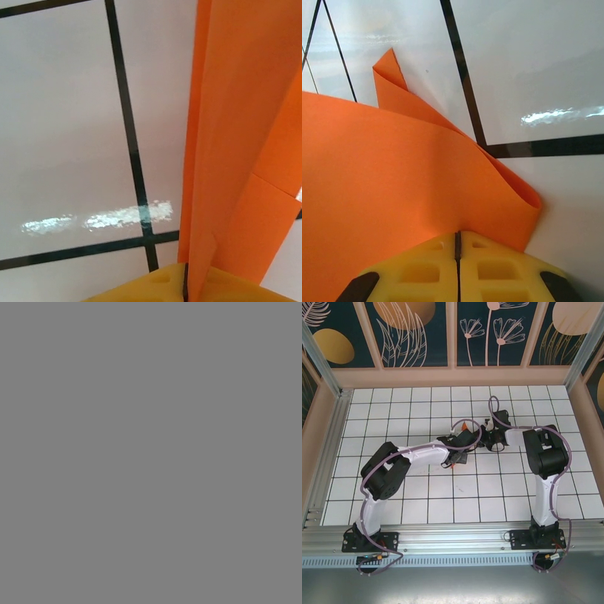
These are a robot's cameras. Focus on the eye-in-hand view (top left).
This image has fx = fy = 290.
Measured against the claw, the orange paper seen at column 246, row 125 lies right.
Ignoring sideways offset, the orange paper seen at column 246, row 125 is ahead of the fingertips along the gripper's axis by 1.5 cm.
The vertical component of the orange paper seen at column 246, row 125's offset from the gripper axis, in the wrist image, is 4.6 cm up.
